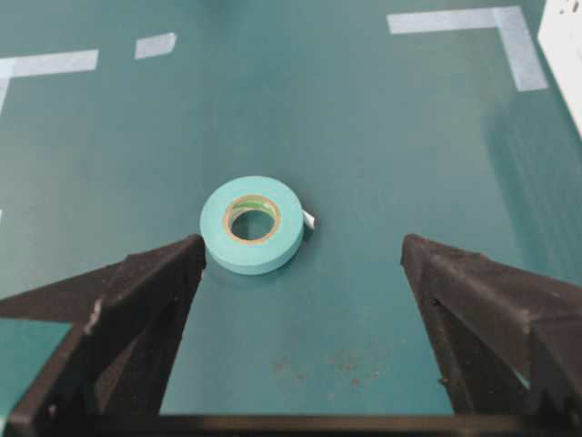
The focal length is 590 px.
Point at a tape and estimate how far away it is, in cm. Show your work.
Location: (251, 193)
Opposite edges: (200, 225), (302, 225)
Span in pixels = 302 - 200 = 102 px
True span ≈ 5.2 cm
Depth = focal length × true span / span in pixels = 590 × 5.2 / 102 = 30.1 cm
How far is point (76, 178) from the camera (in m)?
0.337
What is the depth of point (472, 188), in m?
0.317
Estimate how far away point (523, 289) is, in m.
0.104
